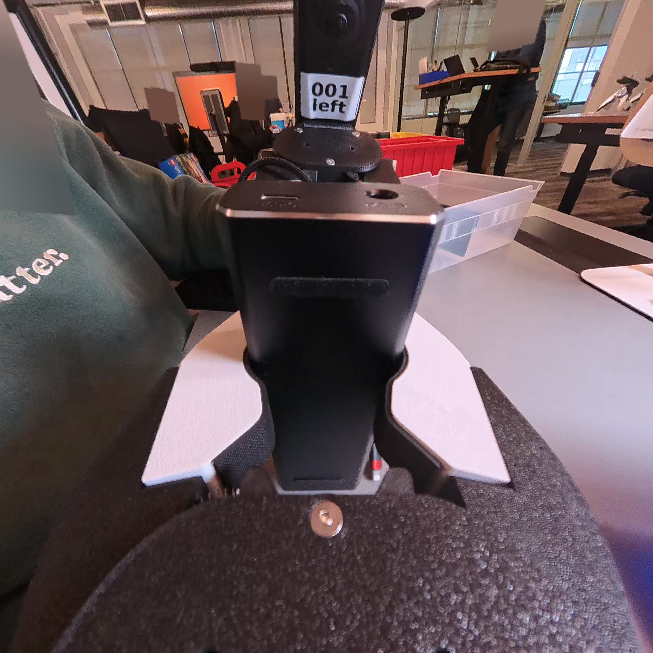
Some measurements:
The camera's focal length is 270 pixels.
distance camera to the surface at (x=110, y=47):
481 centimeters.
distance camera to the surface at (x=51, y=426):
17 centimeters.
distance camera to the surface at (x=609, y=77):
340 centimeters.
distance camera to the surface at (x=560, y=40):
395 centimeters.
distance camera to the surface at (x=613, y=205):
292 centimeters.
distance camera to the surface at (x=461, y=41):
495 centimeters.
